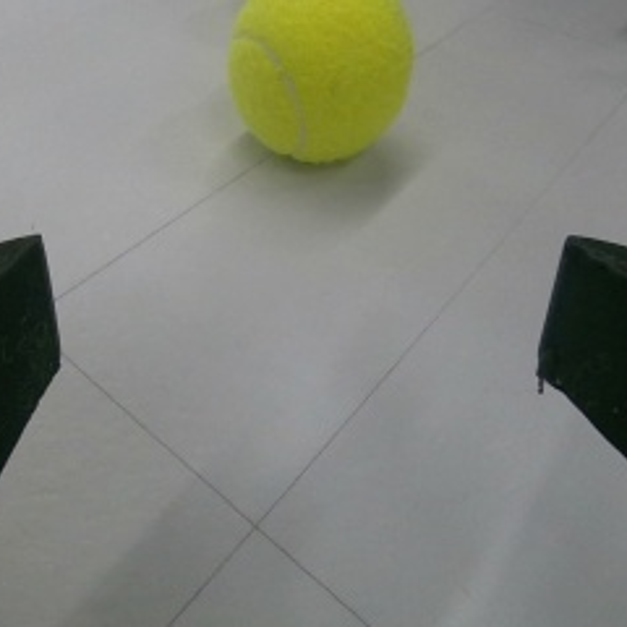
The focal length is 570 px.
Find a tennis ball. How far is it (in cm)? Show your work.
Location: (320, 50)
Endpoints: (231, 80), (408, 80)
Apparent size = 408 - 231 = 177 px
True size ≈ 6.0 cm
Depth = focal length · true size / apparent size = 570 · 6.0 / 177 = 19.3 cm
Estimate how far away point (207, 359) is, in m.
0.152
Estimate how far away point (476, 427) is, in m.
0.141
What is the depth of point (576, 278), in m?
0.086
